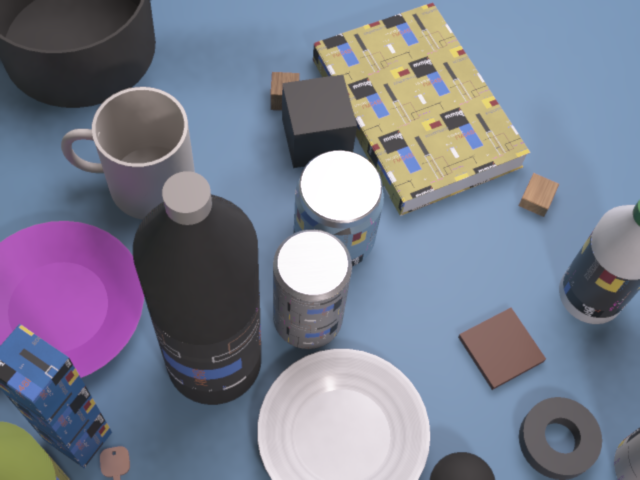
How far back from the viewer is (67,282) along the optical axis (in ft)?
2.907

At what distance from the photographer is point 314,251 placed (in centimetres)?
78.1

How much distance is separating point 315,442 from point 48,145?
0.411 m

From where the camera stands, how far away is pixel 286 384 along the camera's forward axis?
2.747 feet

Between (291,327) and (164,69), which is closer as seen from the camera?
(291,327)

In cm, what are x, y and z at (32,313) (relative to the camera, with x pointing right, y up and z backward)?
(-26.8, -6.9, -87.0)

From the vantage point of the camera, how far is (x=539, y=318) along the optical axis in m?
0.896

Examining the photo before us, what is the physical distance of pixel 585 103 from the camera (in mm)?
1012

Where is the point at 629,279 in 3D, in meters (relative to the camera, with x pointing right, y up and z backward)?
(0.267, -0.034, -0.804)

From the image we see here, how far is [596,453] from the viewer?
0.819m

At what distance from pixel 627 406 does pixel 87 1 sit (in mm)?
709

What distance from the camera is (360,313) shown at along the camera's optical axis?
2.919ft

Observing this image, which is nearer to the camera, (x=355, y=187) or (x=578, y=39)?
(x=355, y=187)

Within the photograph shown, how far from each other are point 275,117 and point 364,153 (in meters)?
0.102

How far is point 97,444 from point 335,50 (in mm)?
470

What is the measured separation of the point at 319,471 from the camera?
2.678 feet

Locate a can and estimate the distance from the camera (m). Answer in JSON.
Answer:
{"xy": [310, 288], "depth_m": 0.766}

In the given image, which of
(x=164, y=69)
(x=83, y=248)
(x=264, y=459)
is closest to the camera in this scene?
(x=264, y=459)
